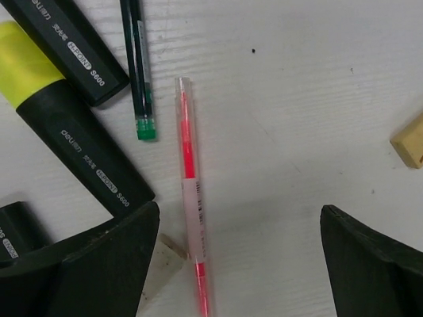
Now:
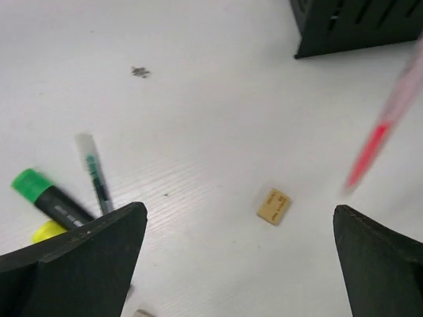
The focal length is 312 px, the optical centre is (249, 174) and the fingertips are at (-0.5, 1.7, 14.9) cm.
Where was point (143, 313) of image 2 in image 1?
[169, 246]
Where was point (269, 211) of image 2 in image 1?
[420, 146]
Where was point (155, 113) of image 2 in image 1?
out of view
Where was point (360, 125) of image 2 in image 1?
out of view
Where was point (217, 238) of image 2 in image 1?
[317, 160]
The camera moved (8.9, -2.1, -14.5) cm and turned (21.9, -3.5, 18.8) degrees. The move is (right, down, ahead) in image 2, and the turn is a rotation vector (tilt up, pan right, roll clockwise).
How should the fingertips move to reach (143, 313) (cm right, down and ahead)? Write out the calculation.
Same point in image 1: (169, 246)
Lens distortion: small
Without the rotation = (169, 246) rotated by (-21.9, 3.5, -18.8) degrees = (229, 413)
Disparity in y = 413 - 313 = 100 px
Pixels from centre = 413 - 174 = 239 px
Depth = (focal length × move down - pixels from centre × move ahead) / disparity = (312 × (-2.1) - 239 × (-14.5)) / 100 = (-655.2 - (-3465.5)) / 100 = 2810.3 / 100 = 28.1 cm
Right of the camera ≈ -9.7 cm
Down from the camera ≈ 12.8 cm
Offset = (right, down, depth) - fingertips = (-9.7, 12.8, 28.1) - (-0.5, 1.7, 14.9) = (-9.2, 11.1, 13.2) cm
If I closed now, would that point be between the fingertips? no
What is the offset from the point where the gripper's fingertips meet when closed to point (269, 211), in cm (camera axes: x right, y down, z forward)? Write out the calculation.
Same point in image 1: (420, 146)
Lens distortion: small
Without the rotation = (420, 146) rotated by (-21.9, 3.5, -18.8) degrees = (447, 206)
Disparity in x = 447 - 269 = 178 px
Pixels from centre = 447 - 249 = 198 px
Depth = (focal length × move right - pixels from centre × move ahead) / disparity = (312 × 8.9 - 198 × (-14.5)) / 178 = (2776.8 - (-2871)) / 178 = 5647.8 / 178 = 31.7 cm
Right of the camera = (x - centre x) × depth / focal length = (269 - 249) × 31.7 / 312 = 2.0 cm
Down from the camera = (y - centre y) × depth / focal length = (211 - 174) × 31.7 / 312 = 3.8 cm
Offset = (right, down, depth) - fingertips = (2.0, 3.8, 31.7) - (-0.5, 1.7, 14.9) = (2.5, 2.1, 16.8) cm
If I closed now, would that point be between the fingertips? no
